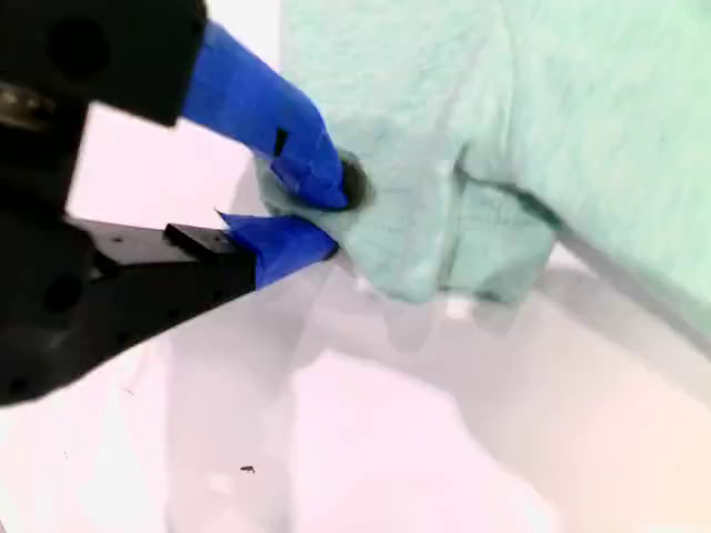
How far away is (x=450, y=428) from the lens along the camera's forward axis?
100 mm

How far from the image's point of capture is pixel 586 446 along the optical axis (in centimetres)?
8.5

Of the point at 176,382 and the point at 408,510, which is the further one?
the point at 176,382

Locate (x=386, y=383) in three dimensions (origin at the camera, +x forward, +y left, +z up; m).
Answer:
(0.108, -0.001, -0.032)

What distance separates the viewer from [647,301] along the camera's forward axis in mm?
78

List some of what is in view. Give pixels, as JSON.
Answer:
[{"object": "t-shirt", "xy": [444, 189]}]

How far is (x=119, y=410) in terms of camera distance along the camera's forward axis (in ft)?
0.581

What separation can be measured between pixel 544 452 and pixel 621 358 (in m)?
0.024

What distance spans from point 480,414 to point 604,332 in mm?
31

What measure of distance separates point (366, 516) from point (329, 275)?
0.202 feet

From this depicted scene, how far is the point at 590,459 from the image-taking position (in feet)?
0.277

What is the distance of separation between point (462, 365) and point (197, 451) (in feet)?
0.324

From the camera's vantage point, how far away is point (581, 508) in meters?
0.085

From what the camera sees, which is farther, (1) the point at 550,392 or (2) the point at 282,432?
(2) the point at 282,432

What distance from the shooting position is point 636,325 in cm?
7.9

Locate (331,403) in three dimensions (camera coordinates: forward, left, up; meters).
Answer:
(0.118, 0.012, -0.040)

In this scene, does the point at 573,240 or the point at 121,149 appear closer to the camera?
the point at 573,240

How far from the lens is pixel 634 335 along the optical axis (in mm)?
79
